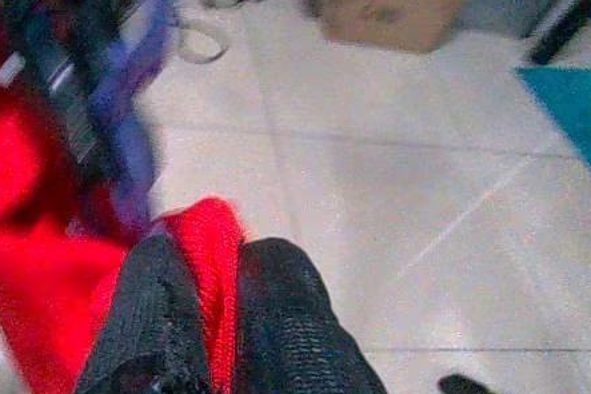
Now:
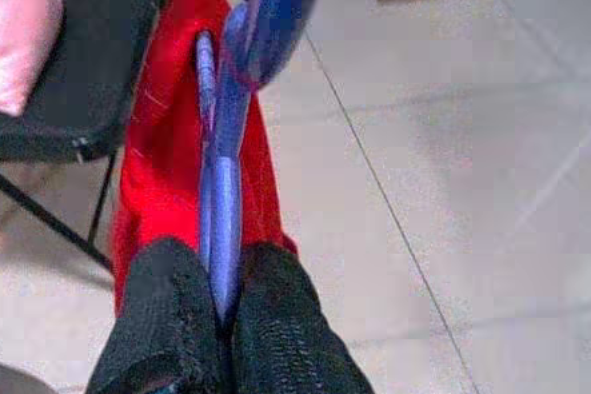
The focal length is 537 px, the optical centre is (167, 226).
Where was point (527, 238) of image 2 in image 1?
[406, 281]
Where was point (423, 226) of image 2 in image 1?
[321, 253]
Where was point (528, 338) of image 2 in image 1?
[389, 369]
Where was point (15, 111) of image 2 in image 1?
out of view
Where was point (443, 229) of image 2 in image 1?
[338, 259]
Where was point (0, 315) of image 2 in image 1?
out of view
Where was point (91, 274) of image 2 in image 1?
out of view
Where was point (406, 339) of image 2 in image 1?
hidden
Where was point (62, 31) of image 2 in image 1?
out of view
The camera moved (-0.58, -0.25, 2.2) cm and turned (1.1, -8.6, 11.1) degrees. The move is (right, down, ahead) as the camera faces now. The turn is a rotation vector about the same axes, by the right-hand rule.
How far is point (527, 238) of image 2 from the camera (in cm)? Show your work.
Match in image 1: (406, 281)
Lens distortion: too large to triangulate
Estimated depth ≈ 99.8 cm
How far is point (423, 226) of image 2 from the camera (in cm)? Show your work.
Match in image 1: (321, 253)
Lens distortion: small
Corrected for the turn = (321, 253) rotated by (-1.1, 8.6, -11.1) degrees = (416, 225)
Parallax in x = 416 − 423 = -7 px, too small to triangulate
Estimated depth ≈ 103.0 cm
